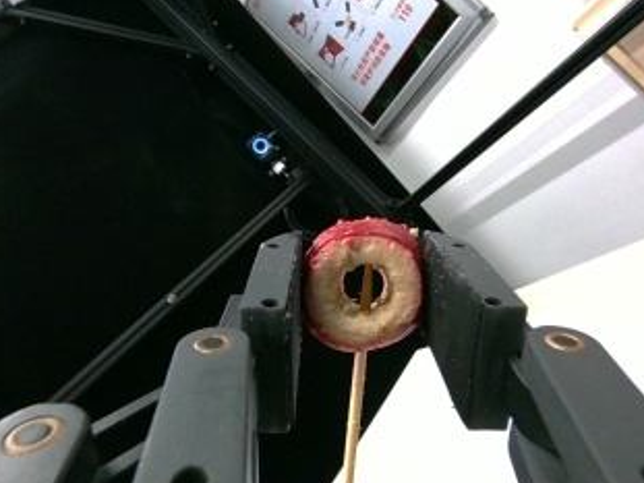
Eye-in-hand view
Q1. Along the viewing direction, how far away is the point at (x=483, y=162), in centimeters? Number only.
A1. 154.0

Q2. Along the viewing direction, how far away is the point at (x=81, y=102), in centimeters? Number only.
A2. 135.8

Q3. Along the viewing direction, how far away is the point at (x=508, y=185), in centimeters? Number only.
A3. 153.2

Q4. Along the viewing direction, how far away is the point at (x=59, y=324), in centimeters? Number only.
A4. 117.7

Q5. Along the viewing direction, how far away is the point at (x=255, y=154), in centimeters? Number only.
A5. 157.1

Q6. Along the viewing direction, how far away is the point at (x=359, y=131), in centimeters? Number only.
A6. 171.9

